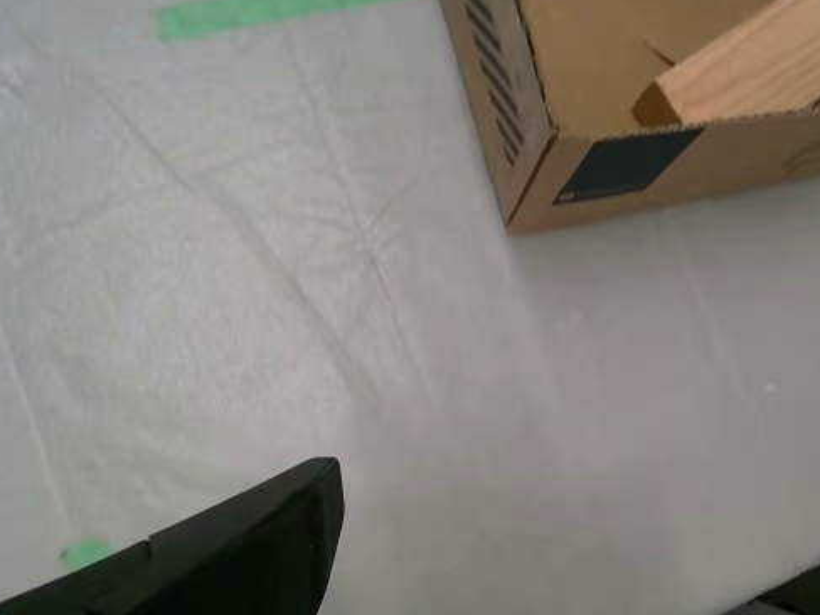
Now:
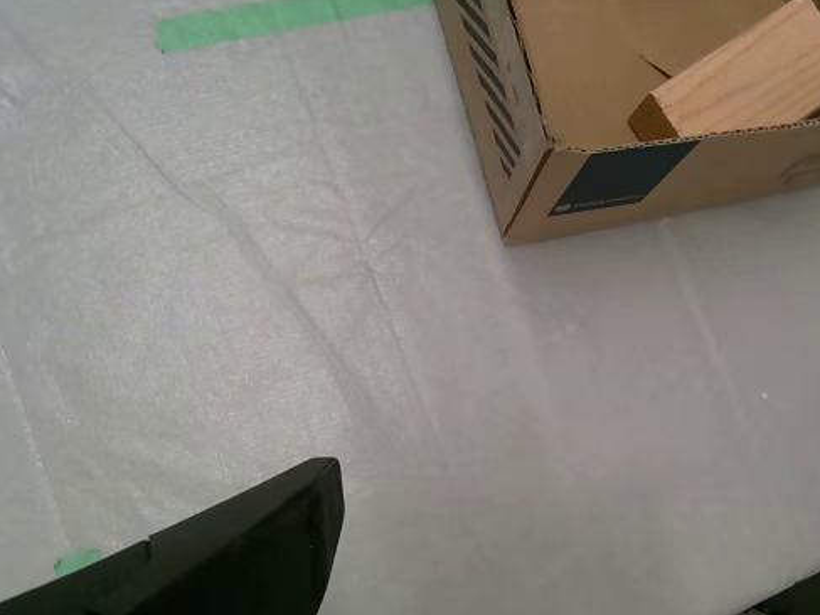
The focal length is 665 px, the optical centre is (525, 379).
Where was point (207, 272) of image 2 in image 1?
[210, 262]
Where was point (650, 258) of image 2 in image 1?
[655, 248]
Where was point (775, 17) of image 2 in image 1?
[780, 3]
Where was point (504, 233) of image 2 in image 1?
[507, 222]
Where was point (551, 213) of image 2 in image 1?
[555, 202]
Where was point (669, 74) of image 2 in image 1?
[673, 62]
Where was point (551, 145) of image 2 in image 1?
[555, 133]
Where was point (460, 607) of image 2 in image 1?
[464, 597]
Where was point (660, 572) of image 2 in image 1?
[665, 562]
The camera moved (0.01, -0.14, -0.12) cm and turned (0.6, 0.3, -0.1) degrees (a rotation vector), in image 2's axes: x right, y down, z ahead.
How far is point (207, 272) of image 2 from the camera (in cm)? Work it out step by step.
Same point in image 1: (210, 262)
Lens distortion: small
With the camera's turn undone = (210, 262) rotated by (-0.6, -0.3, 0.1) degrees = (206, 268)
Disparity in y = 268 − 272 = -4 px, too small to triangulate
Depth ≈ 32.6 cm
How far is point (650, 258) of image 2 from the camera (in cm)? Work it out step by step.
Same point in image 1: (655, 248)
Lens distortion: small
With the camera's turn undone = (655, 248) rotated by (-0.6, -0.3, 0.1) degrees = (651, 256)
Disparity in y = 256 − 258 = -2 px, too small to triangulate
Depth ≈ 38.4 cm
